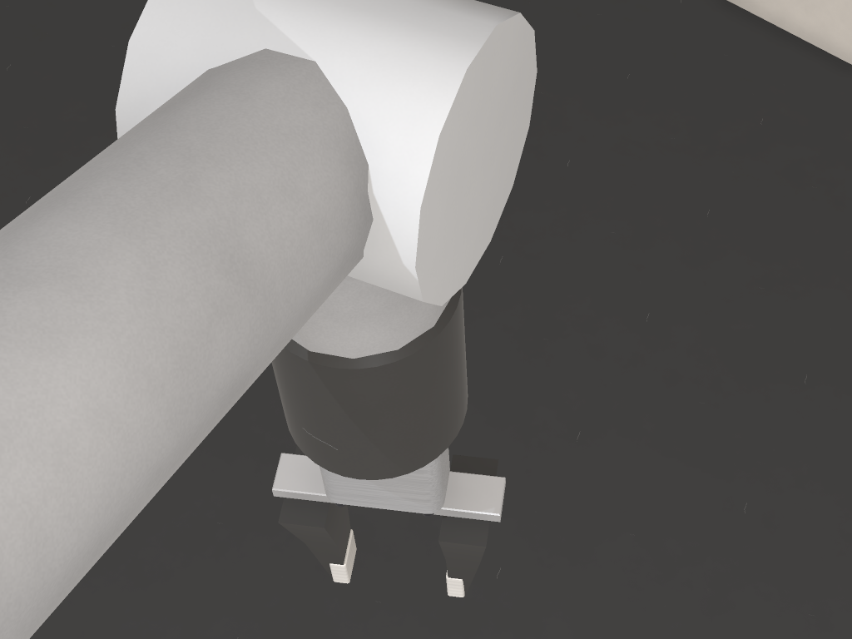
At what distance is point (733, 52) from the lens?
8.303 feet

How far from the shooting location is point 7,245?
0.882 ft

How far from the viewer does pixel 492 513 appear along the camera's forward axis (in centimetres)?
52.2

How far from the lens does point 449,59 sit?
327 millimetres

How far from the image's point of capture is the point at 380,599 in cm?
182.4

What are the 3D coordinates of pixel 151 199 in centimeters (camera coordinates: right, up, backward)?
(-5.6, 2.5, -28.2)

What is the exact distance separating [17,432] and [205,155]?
0.085 meters

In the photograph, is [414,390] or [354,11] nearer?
[354,11]

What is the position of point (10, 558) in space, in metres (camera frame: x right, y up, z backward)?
(-0.069, -0.040, -0.230)

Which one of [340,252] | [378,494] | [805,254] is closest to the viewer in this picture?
[340,252]

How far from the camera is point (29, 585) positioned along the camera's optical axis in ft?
0.771

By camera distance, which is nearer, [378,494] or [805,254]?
[378,494]

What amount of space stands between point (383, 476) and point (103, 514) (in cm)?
21.8

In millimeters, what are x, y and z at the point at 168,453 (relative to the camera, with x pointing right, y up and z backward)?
(-51, -26, -270)

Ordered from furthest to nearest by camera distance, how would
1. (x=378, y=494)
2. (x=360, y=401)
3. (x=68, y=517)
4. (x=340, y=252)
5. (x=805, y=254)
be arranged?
(x=805, y=254)
(x=378, y=494)
(x=360, y=401)
(x=340, y=252)
(x=68, y=517)

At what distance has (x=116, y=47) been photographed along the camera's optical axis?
8.422ft

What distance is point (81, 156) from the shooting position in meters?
2.379

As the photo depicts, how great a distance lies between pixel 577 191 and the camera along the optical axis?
2306 millimetres

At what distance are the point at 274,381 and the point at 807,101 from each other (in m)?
1.094

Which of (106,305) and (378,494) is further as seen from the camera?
(378,494)

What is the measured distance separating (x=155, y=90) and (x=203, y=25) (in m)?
0.020

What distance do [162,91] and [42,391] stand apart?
0.124m

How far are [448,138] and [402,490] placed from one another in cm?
20.9
